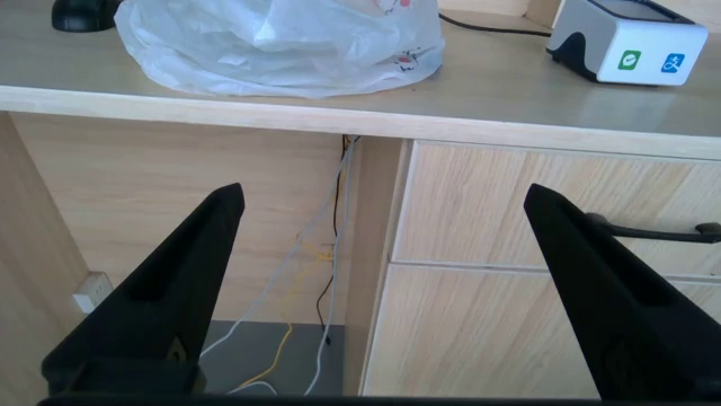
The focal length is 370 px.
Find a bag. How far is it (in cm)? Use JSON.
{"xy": [304, 49], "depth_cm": 24.4}
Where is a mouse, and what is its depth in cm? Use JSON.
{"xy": [81, 16], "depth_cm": 36.2}
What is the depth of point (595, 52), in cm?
34.4
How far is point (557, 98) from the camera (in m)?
0.316
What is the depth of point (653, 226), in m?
0.324
